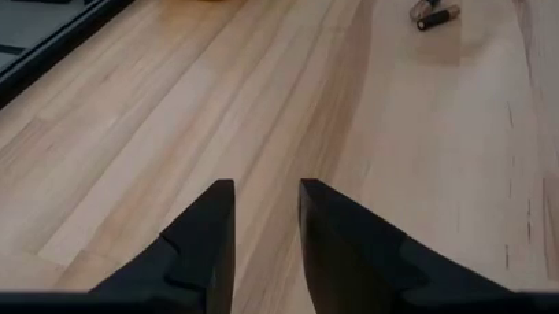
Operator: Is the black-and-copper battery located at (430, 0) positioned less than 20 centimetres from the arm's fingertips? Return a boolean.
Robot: false
